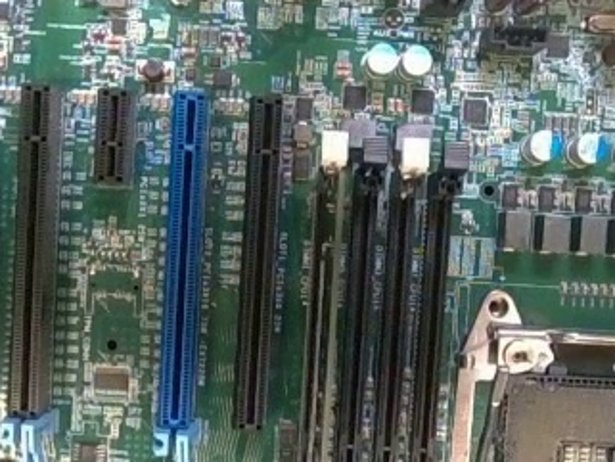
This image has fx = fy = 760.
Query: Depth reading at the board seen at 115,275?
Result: The depth is 20.6 centimetres.
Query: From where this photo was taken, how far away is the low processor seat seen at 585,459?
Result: The camera is 21.3 centimetres from the low processor seat seen at 585,459.
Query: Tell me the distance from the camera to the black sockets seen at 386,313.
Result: That's 20.9 centimetres.
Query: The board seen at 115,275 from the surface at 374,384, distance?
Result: Somewhere around 7.8 centimetres.
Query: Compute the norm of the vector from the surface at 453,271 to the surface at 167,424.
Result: Approximately 8.9 centimetres.
